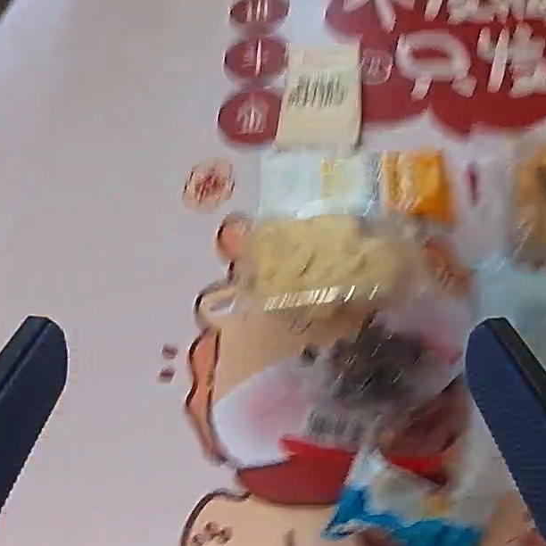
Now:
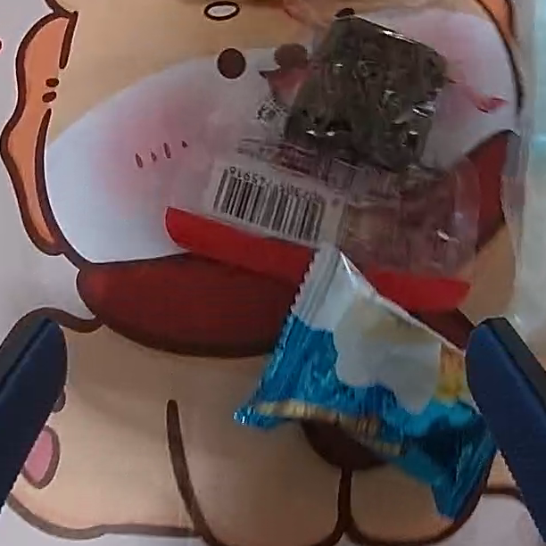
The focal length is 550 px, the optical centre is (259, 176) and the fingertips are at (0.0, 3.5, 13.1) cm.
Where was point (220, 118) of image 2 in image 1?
[306, 385]
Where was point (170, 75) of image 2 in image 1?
[277, 365]
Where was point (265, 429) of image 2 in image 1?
[337, 541]
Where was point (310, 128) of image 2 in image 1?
[351, 388]
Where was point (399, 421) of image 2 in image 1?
[401, 530]
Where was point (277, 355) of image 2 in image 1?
[340, 502]
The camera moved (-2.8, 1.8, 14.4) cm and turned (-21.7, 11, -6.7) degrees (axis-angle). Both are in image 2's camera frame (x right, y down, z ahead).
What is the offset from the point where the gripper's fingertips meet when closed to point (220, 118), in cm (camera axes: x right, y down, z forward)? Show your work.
Match in image 1: (306, 385)
Lens distortion: too large to triangulate
Depth by eye ≈ 16.1 cm
Right of the camera = (x − centre x) × depth ÷ focal length = (220 − 259) × 16.1 ÷ 550 = -1.1 cm
Down from the camera = (y − centre y) × depth ÷ focal length = (118 − 176) × 16.1 ÷ 550 = -1.7 cm
From the fingertips = (right, down, depth) − fingertips = (-1.1, -1.7, 16.1) − (0.0, 3.5, 13.1) = (-1.1, -5.2, 3.0) cm
Between the fingers? no
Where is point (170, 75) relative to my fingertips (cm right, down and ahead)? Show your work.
Match in image 1: (277, 365)
Lens distortion: too large to triangulate
Depth by eye ≈ 16.4 cm
Right of the camera = (x − centre x) × depth ÷ focal length = (170 − 259) × 16.4 ÷ 550 = -2.7 cm
Down from the camera = (y − centre y) × depth ÷ focal length = (75 − 176) × 16.4 ÷ 550 = -3.0 cm
From the fingertips = (right, down, depth) − fingertips = (-2.7, -3.0, 16.4) − (0.0, 3.5, 13.1) = (-2.7, -6.5, 3.3) cm
Between the fingers? no
